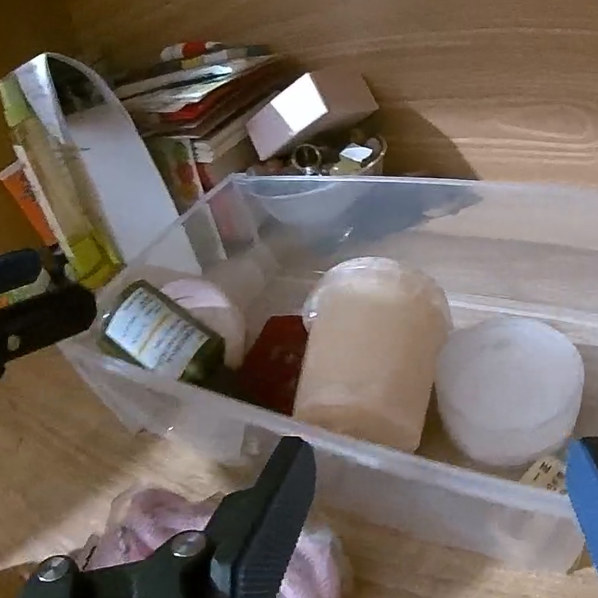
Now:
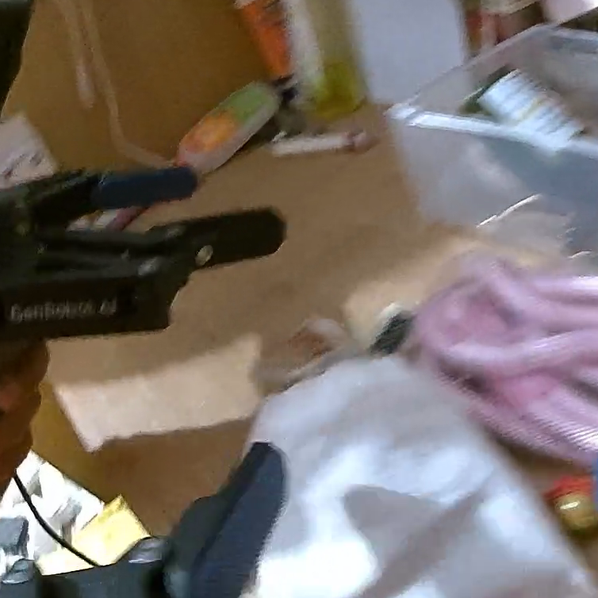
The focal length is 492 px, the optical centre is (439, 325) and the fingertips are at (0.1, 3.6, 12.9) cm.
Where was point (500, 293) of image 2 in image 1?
[139, 535]
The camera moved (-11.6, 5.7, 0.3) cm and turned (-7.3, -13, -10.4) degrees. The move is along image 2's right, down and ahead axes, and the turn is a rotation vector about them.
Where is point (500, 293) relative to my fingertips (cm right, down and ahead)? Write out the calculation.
In image 1: (139, 535)
Lens distortion: too large to triangulate
Depth by eye ≈ 19.1 cm
Right of the camera = (x − centre x) × depth ÷ focal length = (500 − 439) × 19.1 ÷ 492 = 2.4 cm
Down from the camera = (y − centre y) × depth ÷ focal length = (293 − 325) × 19.1 ÷ 492 = -1.2 cm
Offset = (right, down, depth) − fingertips = (2.4, -1.2, 19.1) − (0.1, 3.6, 12.9) = (2.3, -4.8, 6.2) cm
Between the fingers? no
